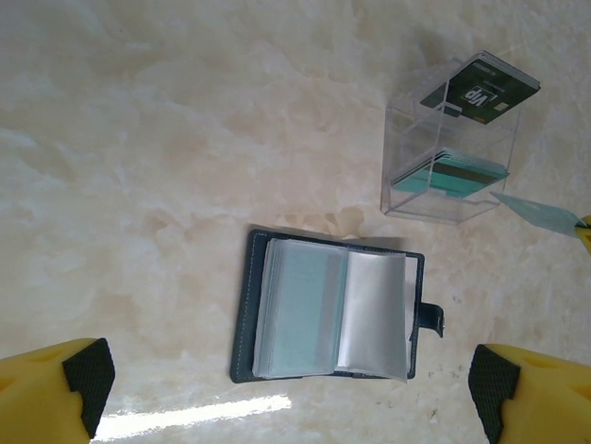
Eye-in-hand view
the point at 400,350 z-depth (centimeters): 28.9
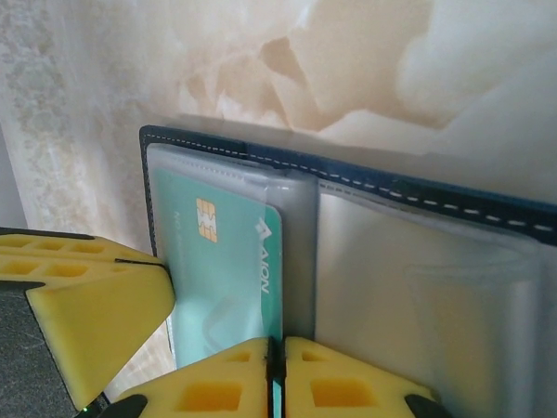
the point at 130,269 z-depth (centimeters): 10.7
